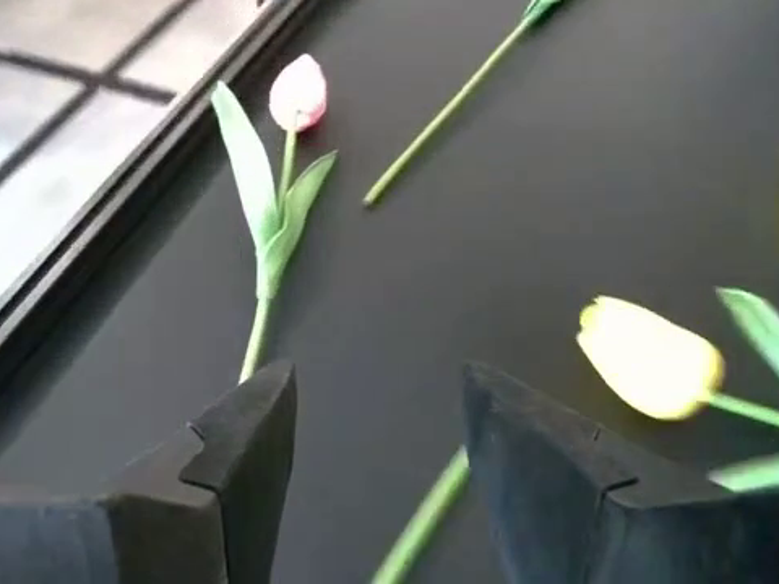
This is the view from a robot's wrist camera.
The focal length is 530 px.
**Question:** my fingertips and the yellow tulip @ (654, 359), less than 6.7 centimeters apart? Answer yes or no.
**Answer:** no

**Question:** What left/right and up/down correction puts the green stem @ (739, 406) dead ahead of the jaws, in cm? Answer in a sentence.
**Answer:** I'd say 13.1 centimeters to the right and 4.3 centimeters down.

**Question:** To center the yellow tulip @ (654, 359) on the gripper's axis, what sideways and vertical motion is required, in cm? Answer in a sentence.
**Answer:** In the gripper's frame, pointing the fingers straight at the yellow tulip @ (654, 359) calls for a shift of 9.8 centimeters to the right and 2.5 centimeters down.

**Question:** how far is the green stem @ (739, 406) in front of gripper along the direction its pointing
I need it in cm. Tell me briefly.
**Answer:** 6.3 centimeters ahead.

